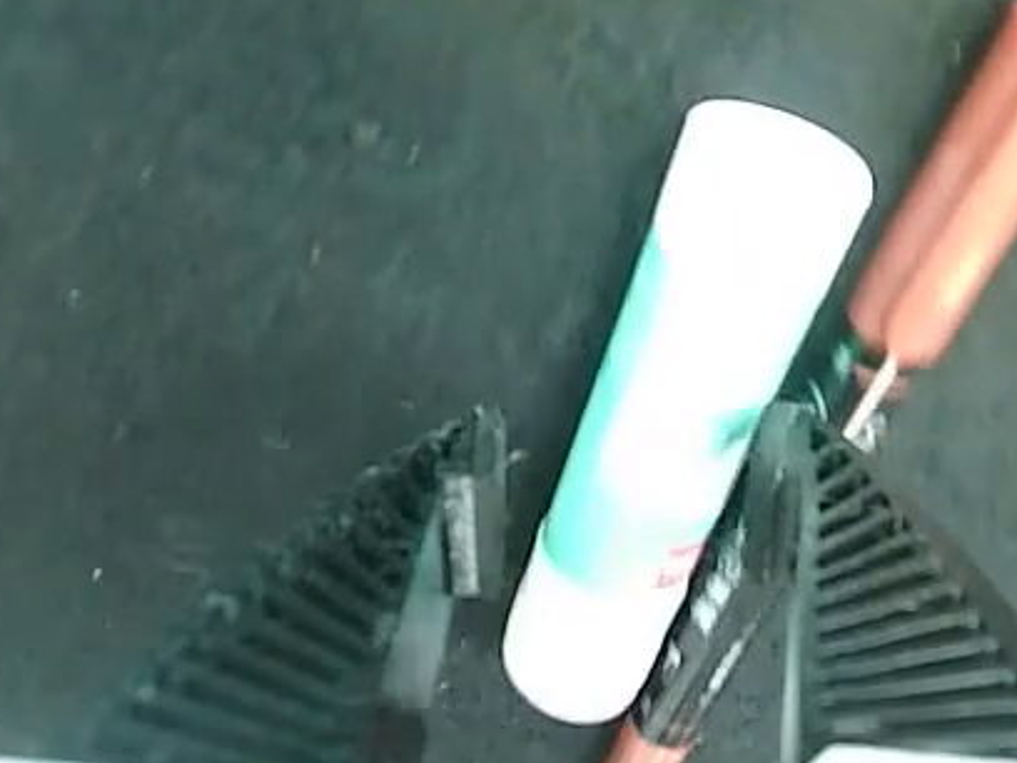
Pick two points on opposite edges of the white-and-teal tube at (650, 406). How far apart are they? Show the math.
Real span ≈ 2.1 cm
Endpoints: (595, 382), (748, 448)
Span in pixels = √((748 − 595)² + (448 − 382)²) = 167 px
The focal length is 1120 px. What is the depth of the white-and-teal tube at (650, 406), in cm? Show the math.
Depth = focal length × real span ÷ span in pixels = 1120 × 2.1 ÷ 167 = 14.1 cm
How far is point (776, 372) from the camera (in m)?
0.136
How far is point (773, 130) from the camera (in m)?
0.124
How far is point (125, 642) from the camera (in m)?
0.175
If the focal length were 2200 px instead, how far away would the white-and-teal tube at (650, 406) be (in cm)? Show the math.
Depth = focal length × real span ÷ span in pixels = 2200 × 2.1 ÷ 167 = 27.7 cm
